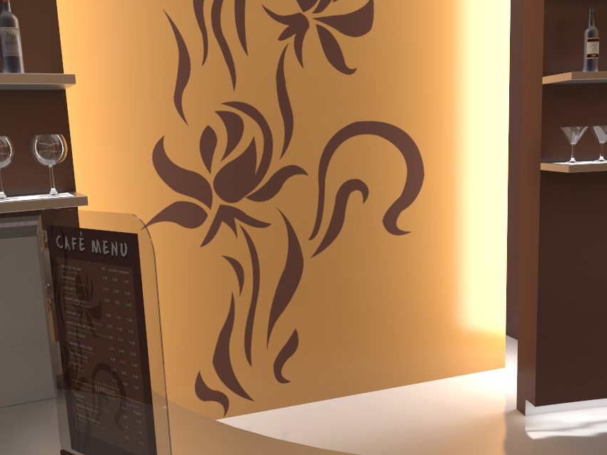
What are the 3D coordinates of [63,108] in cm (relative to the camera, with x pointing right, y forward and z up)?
(-91, 245, 45)

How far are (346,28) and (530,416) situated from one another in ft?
7.86

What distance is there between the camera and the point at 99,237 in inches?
32.8

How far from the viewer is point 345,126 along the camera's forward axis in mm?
3632

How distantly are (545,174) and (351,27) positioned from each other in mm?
1336

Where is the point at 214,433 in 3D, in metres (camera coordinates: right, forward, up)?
(-0.15, 1.09, -0.36)

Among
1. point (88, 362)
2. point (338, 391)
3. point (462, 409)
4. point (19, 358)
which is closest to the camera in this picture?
point (88, 362)

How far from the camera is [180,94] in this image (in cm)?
334

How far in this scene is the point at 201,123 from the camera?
339 centimetres

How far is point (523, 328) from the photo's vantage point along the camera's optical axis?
11.3 ft

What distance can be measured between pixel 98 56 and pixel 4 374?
230 centimetres

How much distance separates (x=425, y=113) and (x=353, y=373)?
1636 mm

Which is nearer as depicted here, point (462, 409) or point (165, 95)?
point (165, 95)

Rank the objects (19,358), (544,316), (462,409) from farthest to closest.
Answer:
1. (462,409)
2. (544,316)
3. (19,358)

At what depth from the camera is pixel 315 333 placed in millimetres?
3742

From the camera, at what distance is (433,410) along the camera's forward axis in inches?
142

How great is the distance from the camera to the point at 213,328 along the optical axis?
11.6ft

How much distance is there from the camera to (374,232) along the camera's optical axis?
3.77 m

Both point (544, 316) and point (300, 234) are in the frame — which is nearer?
point (544, 316)

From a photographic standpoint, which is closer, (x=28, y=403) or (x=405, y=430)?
(x=28, y=403)

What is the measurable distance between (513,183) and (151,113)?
268 centimetres

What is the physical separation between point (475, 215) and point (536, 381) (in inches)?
43.7

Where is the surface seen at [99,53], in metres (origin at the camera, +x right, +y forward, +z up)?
(-1.01, 3.20, 0.86)
